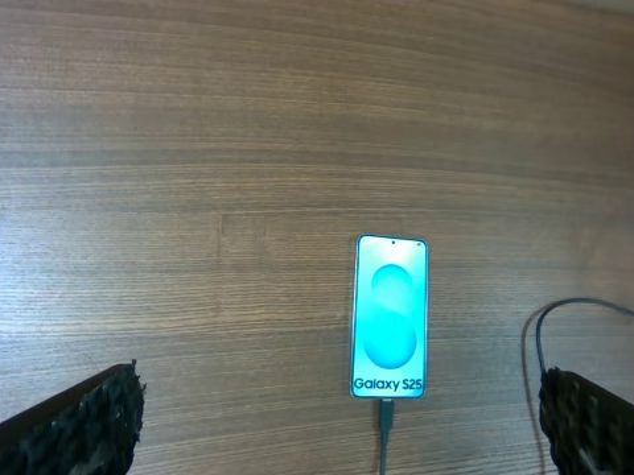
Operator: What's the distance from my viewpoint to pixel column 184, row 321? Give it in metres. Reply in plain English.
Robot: Measured from the camera, pixel column 184, row 321 is 0.363m away.
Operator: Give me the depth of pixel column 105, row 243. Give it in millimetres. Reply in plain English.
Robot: Relative to the camera, pixel column 105, row 243 sits at a depth of 363mm.
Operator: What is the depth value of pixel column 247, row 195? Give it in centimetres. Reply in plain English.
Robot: Measured from the camera, pixel column 247, row 195 is 39.3cm away.
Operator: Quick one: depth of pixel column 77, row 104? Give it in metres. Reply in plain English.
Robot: In this image, the depth of pixel column 77, row 104 is roughly 0.380m.
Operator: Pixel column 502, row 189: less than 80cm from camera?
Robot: yes
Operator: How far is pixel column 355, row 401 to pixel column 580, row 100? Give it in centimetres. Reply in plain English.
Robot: The Euclidean distance from pixel column 355, row 401 to pixel column 580, row 100 measures 43.7cm.
